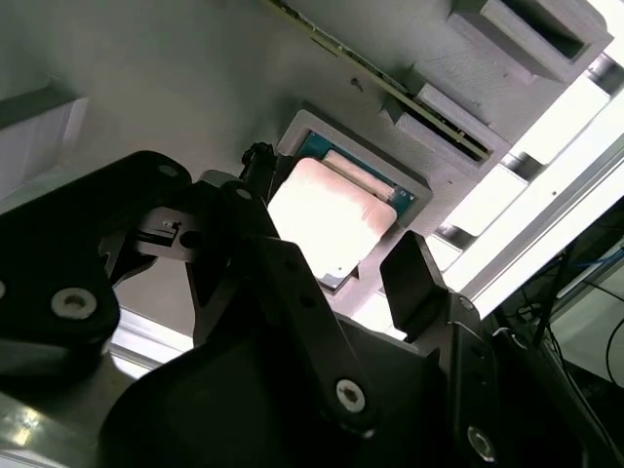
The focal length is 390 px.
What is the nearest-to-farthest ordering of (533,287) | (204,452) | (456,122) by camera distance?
(204,452) < (456,122) < (533,287)

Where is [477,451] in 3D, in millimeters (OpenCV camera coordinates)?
(29, 39, 67)

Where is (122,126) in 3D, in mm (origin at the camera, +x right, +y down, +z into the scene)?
(-71, -40, 145)

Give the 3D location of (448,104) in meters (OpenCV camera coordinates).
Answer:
(0.041, -0.037, 0.113)

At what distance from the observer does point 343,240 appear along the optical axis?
149 mm

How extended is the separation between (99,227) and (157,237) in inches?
1.04

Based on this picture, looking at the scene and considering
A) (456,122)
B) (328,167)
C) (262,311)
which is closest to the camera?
(262,311)

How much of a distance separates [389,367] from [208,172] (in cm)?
8.2

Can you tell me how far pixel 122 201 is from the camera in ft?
0.290

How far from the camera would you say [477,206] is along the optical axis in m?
0.164

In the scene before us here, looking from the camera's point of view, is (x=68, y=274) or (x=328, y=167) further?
(x=328, y=167)

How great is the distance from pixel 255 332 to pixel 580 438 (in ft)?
0.245

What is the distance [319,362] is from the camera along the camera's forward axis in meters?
0.069

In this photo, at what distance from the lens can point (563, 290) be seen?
936 mm

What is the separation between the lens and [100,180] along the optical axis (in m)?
0.092

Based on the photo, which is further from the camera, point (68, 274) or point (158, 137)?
point (158, 137)

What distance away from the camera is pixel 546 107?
13.6cm

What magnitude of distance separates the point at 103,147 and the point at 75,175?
0.77 inches

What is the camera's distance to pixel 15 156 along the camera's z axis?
0.119 meters

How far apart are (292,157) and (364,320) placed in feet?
0.332

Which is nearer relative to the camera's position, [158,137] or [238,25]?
[238,25]

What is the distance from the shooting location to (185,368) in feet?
0.217

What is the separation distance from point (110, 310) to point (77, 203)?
0.103 ft
